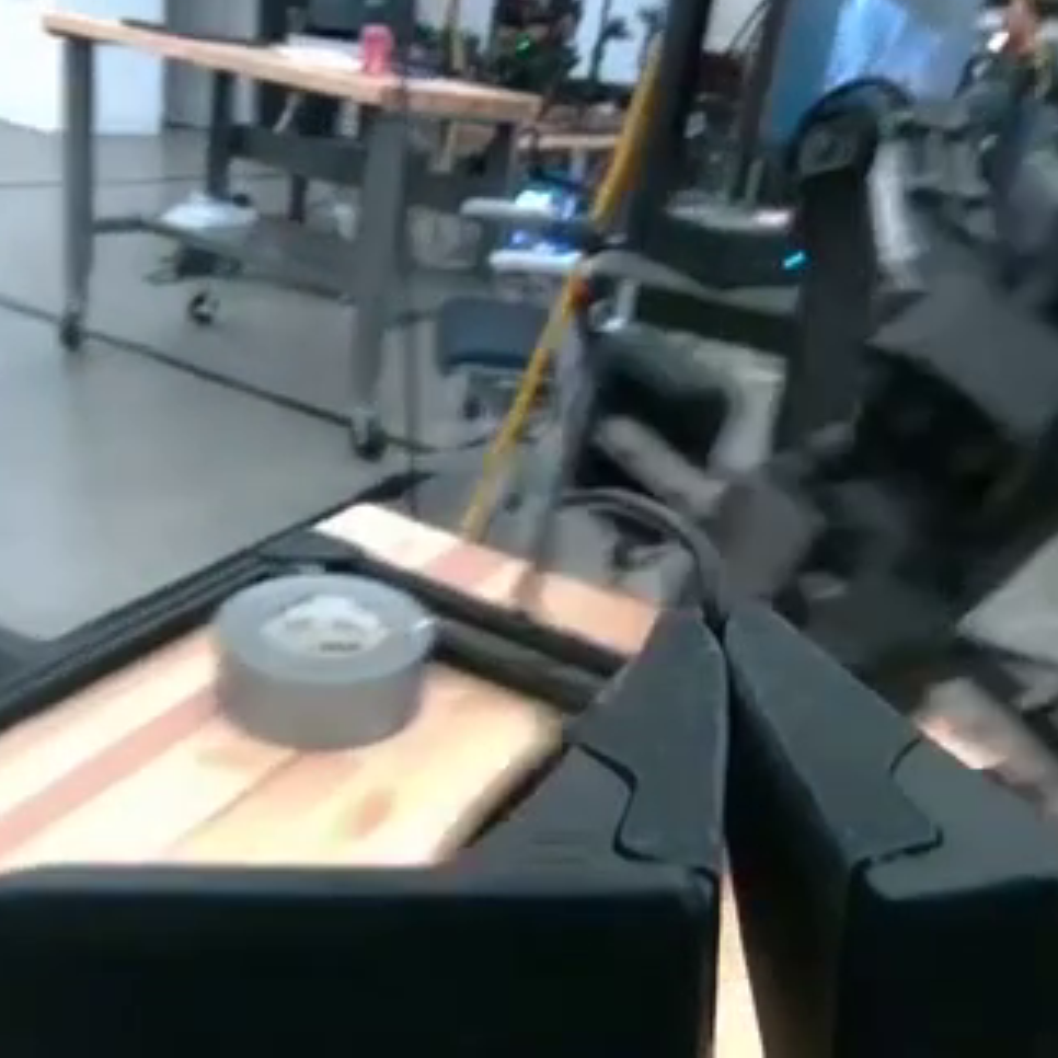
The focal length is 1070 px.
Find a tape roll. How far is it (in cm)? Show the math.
Pixel: (320, 632)
Opposite edges: (221, 662), (422, 662)
Apparent size = 422 − 221 = 201 px
Actual size ≈ 12.6 cm
Depth = focal length × actual size / apparent size = 1070 × 12.6 / 201 = 67.1 cm
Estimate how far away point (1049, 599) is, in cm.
295.6
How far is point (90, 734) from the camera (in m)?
0.655
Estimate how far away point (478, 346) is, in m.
2.502
